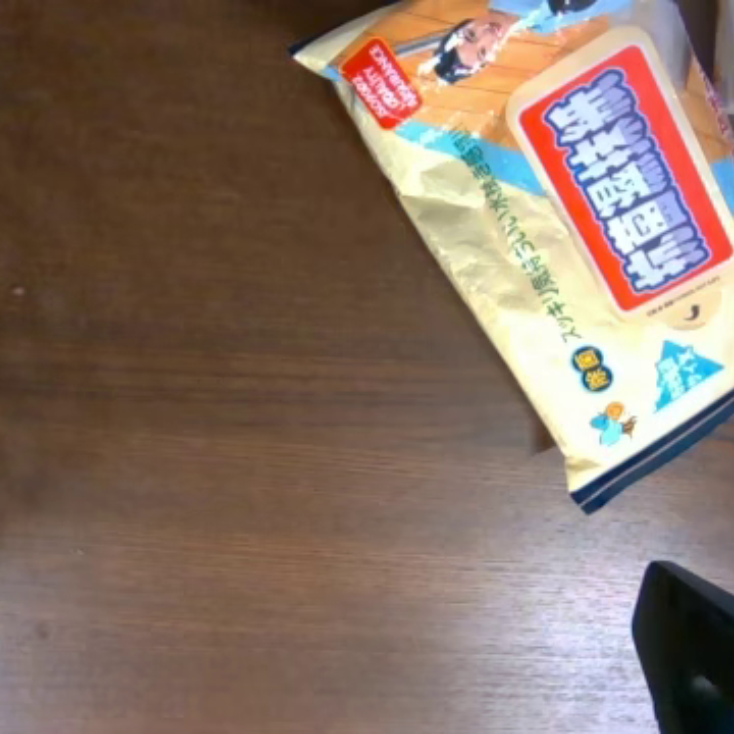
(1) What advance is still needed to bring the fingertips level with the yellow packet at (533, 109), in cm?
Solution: About 18 cm along the axis.
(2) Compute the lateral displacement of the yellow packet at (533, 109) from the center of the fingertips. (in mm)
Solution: Approximately 77 mm to the right.
